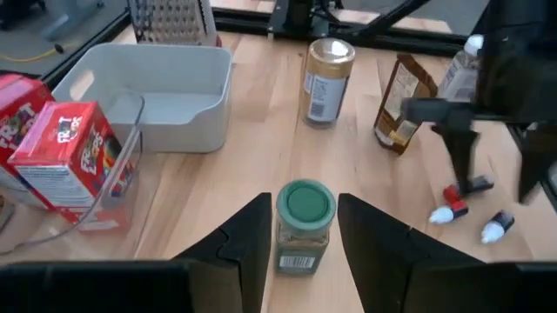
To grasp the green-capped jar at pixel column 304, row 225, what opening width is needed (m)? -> Looks like 0.039 m.
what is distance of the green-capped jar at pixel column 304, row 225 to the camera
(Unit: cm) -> I'd say 19.9 cm.
